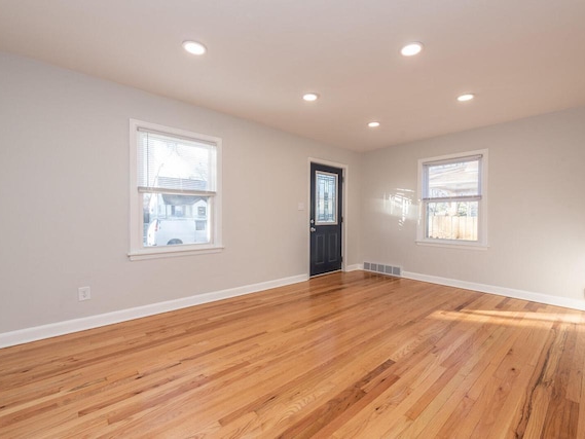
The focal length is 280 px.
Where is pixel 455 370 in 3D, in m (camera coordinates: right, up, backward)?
(1.21, -1.12, -2.05)

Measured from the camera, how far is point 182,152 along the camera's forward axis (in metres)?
3.50

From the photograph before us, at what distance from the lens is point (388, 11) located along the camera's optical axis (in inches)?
73.8

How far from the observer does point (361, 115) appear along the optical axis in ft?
12.4

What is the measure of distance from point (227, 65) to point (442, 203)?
3954 mm

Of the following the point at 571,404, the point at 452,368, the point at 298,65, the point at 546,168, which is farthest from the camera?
the point at 546,168

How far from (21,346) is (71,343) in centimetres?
38

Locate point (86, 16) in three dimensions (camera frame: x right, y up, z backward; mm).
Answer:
(-1435, 1416, -1989)

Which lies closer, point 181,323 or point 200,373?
point 200,373

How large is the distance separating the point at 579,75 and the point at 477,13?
66.9 inches

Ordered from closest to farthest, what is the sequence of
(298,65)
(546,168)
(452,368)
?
(452,368), (298,65), (546,168)

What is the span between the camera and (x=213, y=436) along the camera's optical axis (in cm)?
145

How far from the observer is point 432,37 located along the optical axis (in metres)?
2.12

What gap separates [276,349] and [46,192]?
2514 mm

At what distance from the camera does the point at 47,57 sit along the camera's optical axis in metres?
2.51

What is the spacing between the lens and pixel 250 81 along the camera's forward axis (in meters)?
2.88

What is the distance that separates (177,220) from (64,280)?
1214mm

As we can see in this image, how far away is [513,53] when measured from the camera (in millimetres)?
2313

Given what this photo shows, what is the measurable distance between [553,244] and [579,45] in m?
2.51

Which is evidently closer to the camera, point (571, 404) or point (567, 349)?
point (571, 404)

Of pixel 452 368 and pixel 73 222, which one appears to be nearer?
pixel 452 368

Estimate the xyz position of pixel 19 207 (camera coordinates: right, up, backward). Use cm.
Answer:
(-238, 11, -250)

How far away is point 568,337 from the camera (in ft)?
8.50
